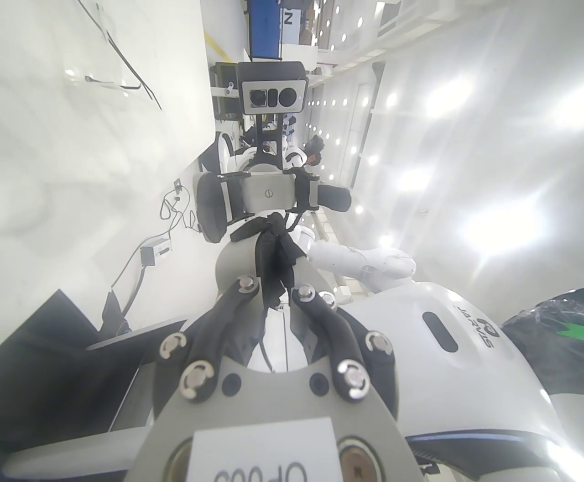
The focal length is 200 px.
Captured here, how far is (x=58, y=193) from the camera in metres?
0.178

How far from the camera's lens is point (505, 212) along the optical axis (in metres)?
3.117

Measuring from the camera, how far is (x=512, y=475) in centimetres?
26.2

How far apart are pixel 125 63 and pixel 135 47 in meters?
0.043

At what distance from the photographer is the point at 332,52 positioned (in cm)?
537.3

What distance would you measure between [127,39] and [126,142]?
131mm

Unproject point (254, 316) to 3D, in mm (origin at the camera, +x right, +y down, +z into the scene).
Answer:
(-12, 35, 93)

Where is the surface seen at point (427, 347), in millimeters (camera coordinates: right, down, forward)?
(238, 174, 329)

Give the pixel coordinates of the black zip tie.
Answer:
(275, 223)

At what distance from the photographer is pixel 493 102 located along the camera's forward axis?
125.33 inches

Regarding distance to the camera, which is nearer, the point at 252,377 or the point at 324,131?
the point at 252,377

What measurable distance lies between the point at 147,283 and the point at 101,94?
141.9cm

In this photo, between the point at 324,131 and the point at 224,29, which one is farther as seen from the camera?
the point at 324,131

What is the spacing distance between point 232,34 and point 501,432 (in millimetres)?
5116

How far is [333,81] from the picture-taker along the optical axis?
5989mm

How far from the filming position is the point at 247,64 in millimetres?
183

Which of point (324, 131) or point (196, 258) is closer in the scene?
point (196, 258)

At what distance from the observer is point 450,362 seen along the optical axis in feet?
1.014
